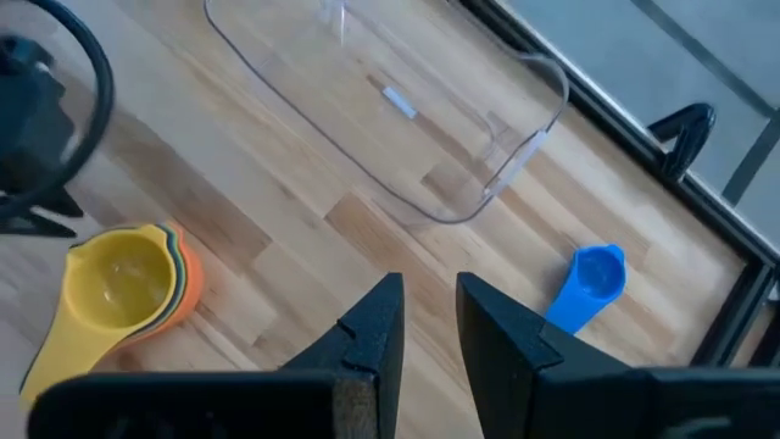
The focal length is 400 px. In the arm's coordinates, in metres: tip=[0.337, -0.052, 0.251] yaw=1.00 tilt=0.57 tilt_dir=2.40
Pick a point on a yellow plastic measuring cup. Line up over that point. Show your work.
Yellow plastic measuring cup: pixel (120, 268)
Going straight down, the gripper lands at: (377, 296)
Error right in the image ~ -0.196 m
Error up in the image ~ 0.018 m
Image right, in the arm's axes = (cos(yaw), sin(yaw)) = (cos(1.00), sin(1.00)) = (0.540, 0.841)
Image up, in the arm's axes = (-sin(yaw), cos(yaw)) = (-0.841, 0.540)
Move = error right * image right + error up * image up = -0.196 * (0.540, 0.841) + 0.018 * (-0.841, 0.540) = (-0.121, -0.155) m
Goal = tip + move = (0.337, -0.052) + (-0.121, -0.155) = (0.216, -0.207) m
Distance to move = sqrt((-0.121)**2 + (-0.155)**2) = 0.197 m
Lined up already (within 0.02 m)? 0.197 >= 0.02, so no
